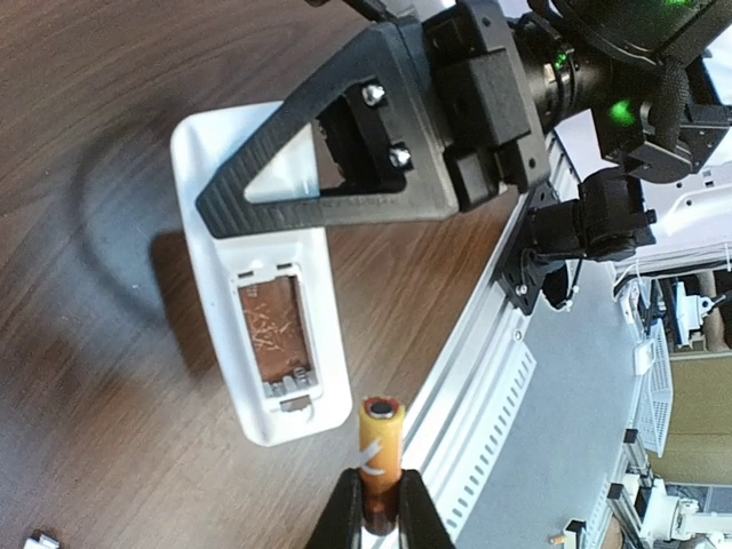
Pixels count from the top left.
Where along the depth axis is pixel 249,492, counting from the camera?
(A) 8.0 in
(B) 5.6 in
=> A
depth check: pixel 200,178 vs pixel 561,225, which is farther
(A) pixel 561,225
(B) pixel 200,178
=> A
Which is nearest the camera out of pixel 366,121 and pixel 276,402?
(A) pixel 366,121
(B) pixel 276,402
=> A
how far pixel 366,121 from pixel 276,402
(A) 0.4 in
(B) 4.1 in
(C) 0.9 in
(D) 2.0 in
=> B
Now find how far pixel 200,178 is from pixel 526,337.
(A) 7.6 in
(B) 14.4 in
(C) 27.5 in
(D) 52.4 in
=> B
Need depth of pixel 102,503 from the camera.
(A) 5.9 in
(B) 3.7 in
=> A
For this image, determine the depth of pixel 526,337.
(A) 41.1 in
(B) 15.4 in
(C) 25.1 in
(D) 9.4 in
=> B
